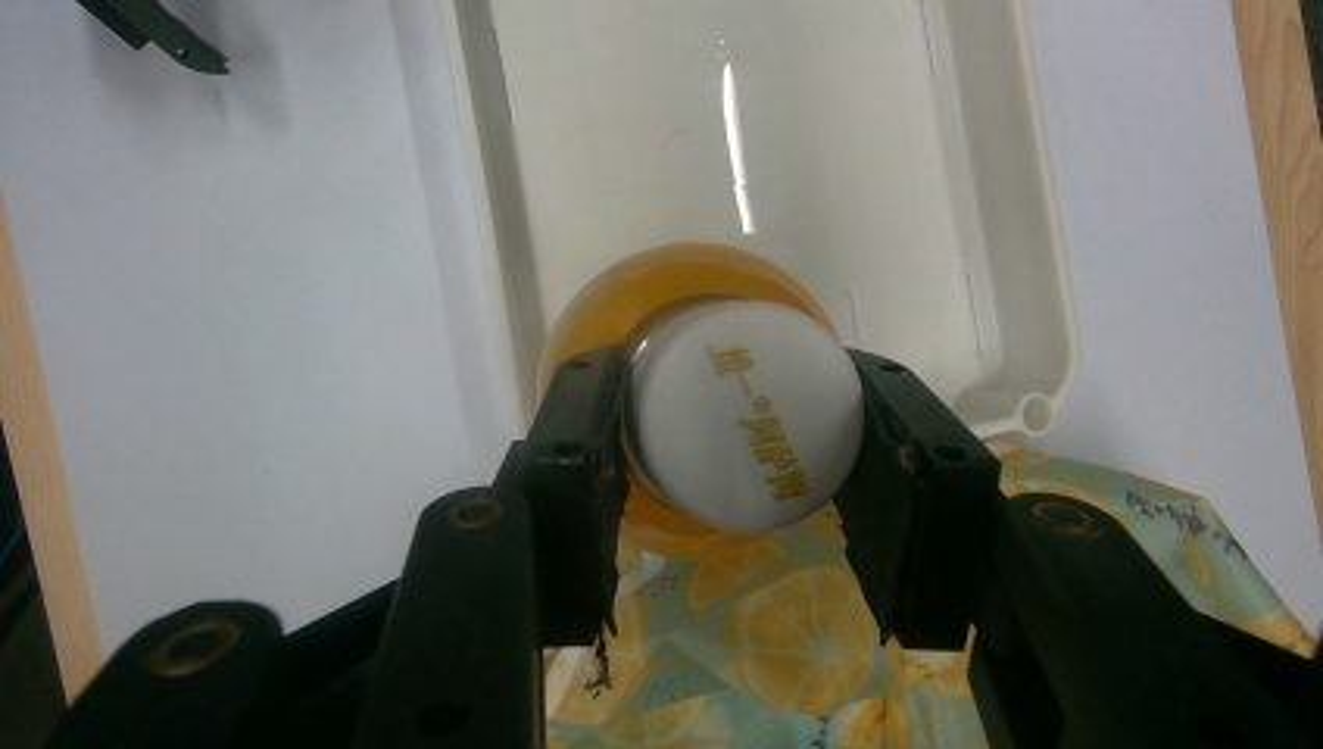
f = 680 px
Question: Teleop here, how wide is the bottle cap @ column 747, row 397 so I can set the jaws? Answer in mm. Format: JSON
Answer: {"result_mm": 32}

